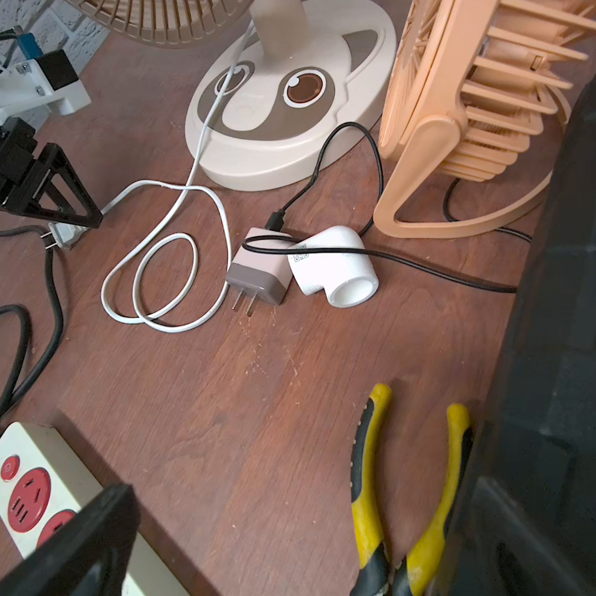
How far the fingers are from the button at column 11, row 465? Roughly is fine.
approx. 11 inches
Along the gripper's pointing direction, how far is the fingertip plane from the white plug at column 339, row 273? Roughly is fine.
approx. 5 inches
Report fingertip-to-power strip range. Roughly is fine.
approx. 10 inches
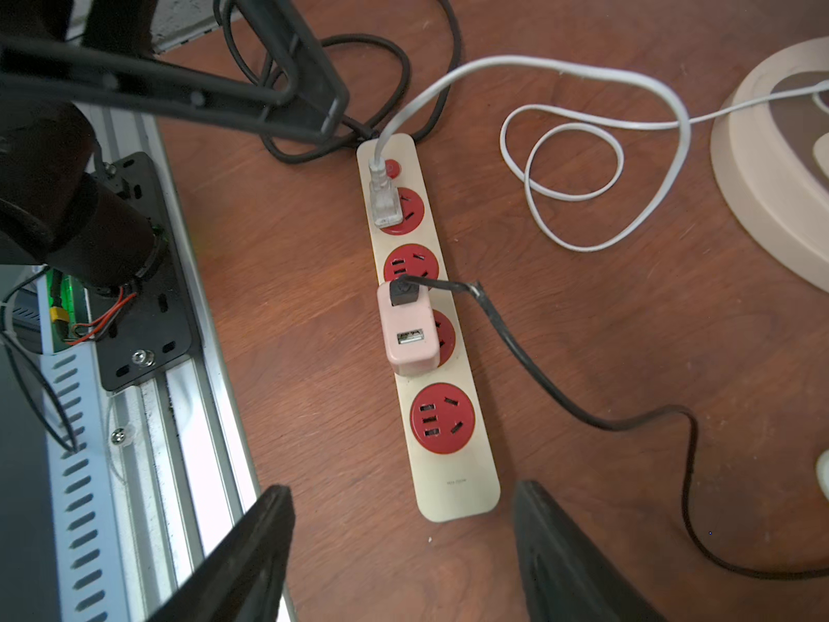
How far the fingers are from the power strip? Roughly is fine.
approx. 4 inches
